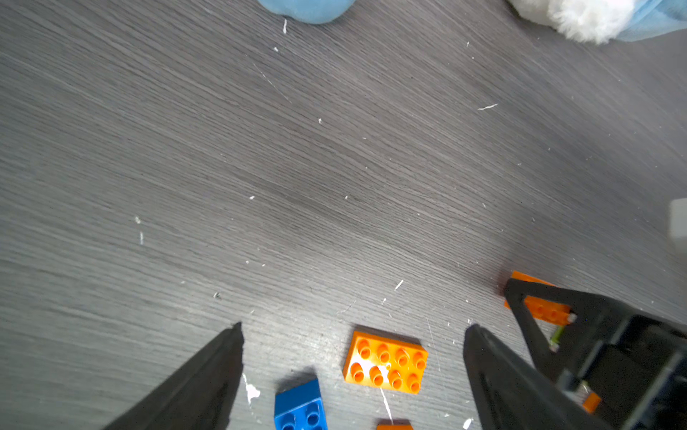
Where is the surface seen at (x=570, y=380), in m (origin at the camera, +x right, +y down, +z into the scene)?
(0.131, 0.095, 0.141)

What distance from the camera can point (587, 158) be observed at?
26.0cm

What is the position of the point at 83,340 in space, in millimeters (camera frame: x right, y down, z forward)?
(-156, 73, 141)

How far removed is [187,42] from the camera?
15.8cm

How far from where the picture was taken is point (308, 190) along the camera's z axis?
178mm

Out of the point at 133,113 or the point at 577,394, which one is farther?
the point at 577,394

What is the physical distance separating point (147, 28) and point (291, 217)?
143 mm

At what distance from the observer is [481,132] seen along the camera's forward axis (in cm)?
22.2

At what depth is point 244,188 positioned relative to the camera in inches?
6.53

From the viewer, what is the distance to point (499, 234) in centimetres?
22.6

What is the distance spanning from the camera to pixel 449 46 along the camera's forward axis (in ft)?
0.70

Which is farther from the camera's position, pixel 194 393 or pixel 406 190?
pixel 406 190

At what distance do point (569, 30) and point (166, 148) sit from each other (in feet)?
1.01

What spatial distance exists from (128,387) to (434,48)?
320mm

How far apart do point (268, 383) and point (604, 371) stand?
203 mm

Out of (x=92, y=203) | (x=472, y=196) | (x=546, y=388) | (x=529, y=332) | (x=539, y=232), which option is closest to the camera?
(x=546, y=388)

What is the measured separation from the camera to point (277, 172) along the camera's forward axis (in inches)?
6.78

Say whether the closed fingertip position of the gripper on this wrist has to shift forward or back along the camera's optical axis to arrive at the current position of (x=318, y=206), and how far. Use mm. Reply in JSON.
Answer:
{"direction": "forward", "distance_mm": 85}

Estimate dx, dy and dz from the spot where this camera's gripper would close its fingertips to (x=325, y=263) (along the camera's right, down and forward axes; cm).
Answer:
(-1.7, -1.1, 8.5)

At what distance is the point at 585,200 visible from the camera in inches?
10.16

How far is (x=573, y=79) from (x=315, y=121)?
285mm

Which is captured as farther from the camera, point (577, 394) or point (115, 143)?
point (577, 394)

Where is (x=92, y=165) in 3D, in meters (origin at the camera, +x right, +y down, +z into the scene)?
(-0.153, -0.024, 0.143)

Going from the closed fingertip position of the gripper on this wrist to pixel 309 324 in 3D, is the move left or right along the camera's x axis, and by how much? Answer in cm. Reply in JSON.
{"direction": "left", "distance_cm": 2.9}

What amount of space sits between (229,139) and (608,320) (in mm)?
249

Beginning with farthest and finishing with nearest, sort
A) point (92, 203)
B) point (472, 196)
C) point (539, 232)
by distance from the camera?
point (539, 232), point (472, 196), point (92, 203)

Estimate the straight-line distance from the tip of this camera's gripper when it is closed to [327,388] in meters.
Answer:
0.12
